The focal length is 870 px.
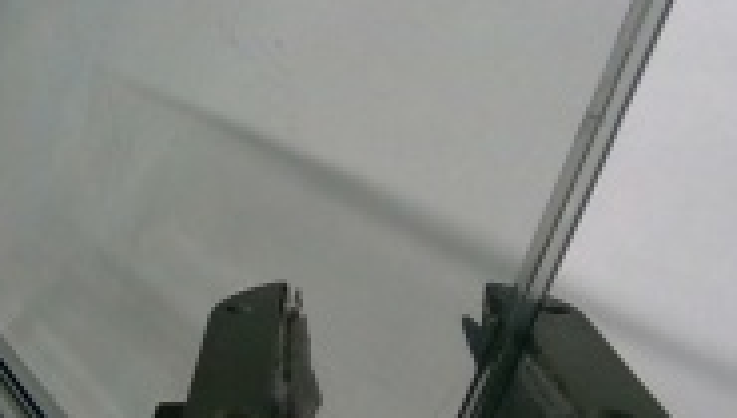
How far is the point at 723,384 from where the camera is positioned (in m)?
0.150

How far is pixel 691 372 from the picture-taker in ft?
0.504

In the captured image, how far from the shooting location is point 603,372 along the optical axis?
0.266 feet

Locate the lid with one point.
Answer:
(272, 89)

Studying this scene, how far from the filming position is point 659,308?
16.4cm

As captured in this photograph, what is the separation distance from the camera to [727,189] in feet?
0.574

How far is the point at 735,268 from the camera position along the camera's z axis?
0.535 ft
